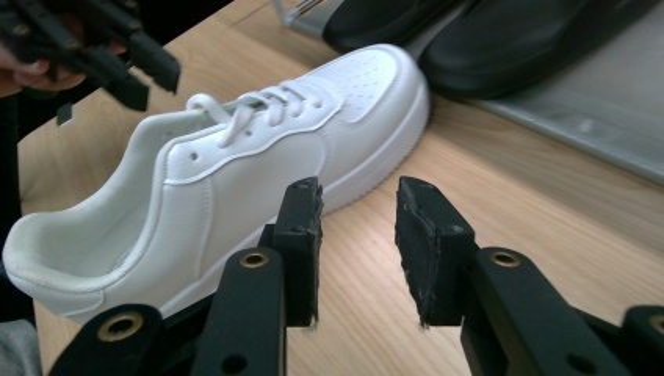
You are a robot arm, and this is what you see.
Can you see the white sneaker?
Yes
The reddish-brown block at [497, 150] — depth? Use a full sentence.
I'd need a view that shows the reddish-brown block, and this one doesn't.
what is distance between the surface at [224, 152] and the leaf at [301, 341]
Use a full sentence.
I don't see a leaf.
